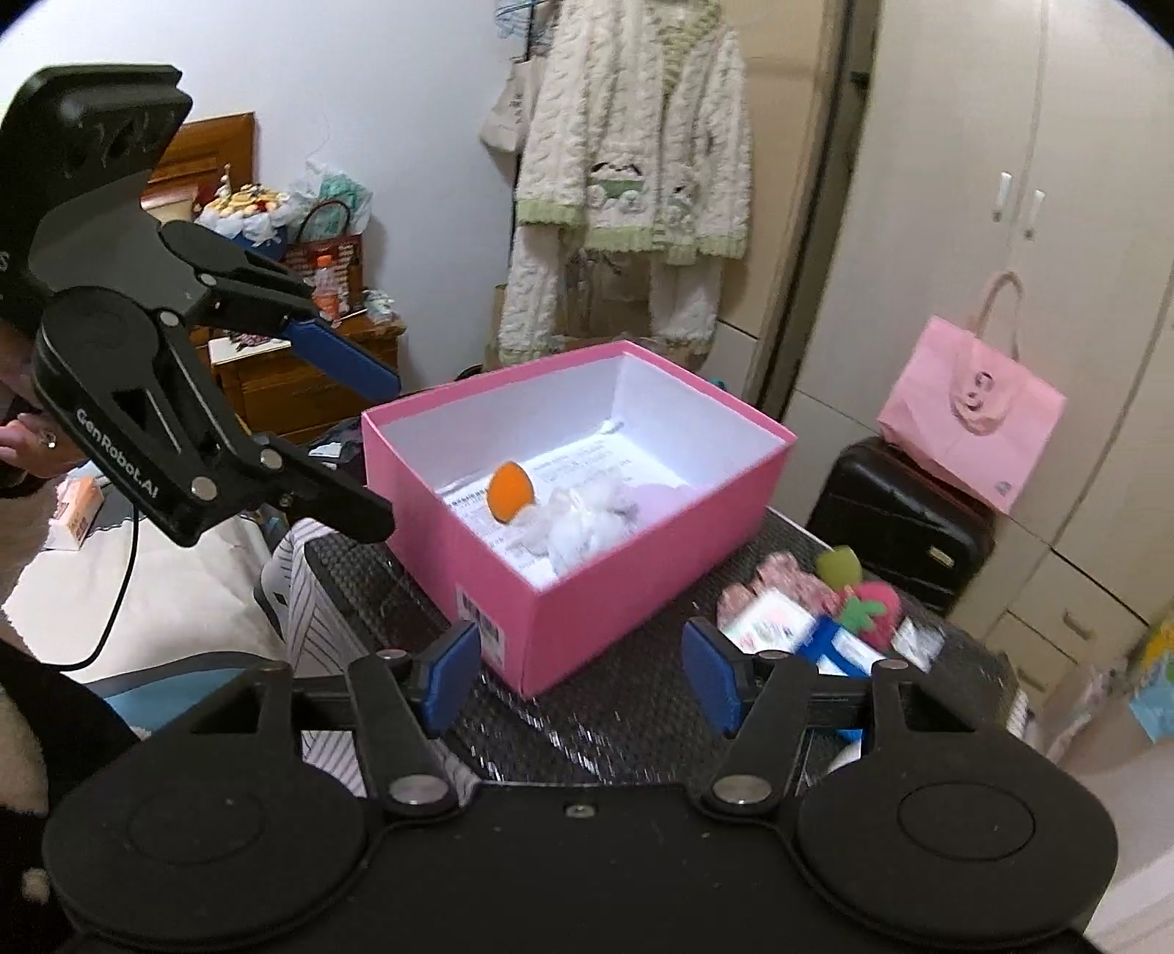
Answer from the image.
The orange ball at [511, 488] is offset from the black suitcase at [915, 531], in the camera's directions, by 66.6 cm to the left, 5.6 cm up and 42.2 cm back.
the orange ball is the destination; in depth from the camera, the pink bag at [968, 412] goes closer
Carrying the orange ball to the pink bag at [968, 412] means a horizontal move to the right in the frame.
